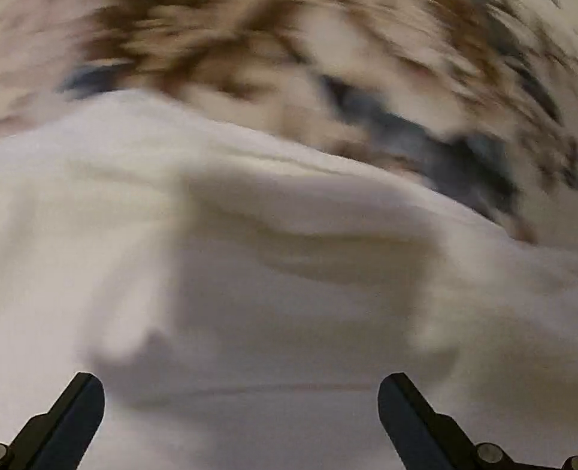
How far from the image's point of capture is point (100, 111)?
0.553ft

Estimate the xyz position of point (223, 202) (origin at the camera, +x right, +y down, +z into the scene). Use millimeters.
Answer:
(-31, -16, 174)

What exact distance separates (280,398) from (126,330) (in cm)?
8.0

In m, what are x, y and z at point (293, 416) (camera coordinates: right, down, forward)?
(0.004, 0.087, 0.162)

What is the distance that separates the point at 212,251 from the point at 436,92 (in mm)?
175

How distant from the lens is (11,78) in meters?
0.160

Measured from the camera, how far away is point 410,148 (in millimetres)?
202

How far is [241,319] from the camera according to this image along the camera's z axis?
16.4 centimetres

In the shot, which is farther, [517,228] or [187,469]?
[517,228]

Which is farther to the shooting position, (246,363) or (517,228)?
(517,228)

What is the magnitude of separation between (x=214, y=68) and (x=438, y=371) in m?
0.208

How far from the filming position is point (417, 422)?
0.083 metres

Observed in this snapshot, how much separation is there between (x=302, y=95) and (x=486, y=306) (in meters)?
0.162

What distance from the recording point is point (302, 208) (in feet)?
0.592

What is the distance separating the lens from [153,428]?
146mm

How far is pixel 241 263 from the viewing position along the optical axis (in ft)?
0.555

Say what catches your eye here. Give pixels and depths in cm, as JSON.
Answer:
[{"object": "floral bedspread", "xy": [236, 15], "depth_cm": 19.9}]

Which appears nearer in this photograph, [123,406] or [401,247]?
[123,406]
